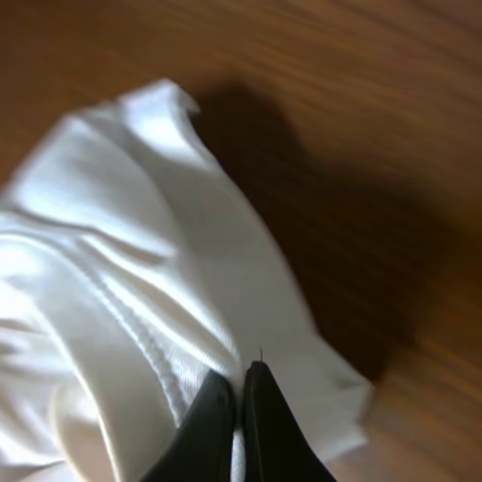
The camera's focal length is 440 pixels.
remaining stroke from the jaw tips to the white garment at 99,288: 40 millimeters
the white garment at 99,288 side relative to gripper (left/right): left
vertical error from the gripper axis to the white garment at 99,288, wrist view: up: 4 millimeters
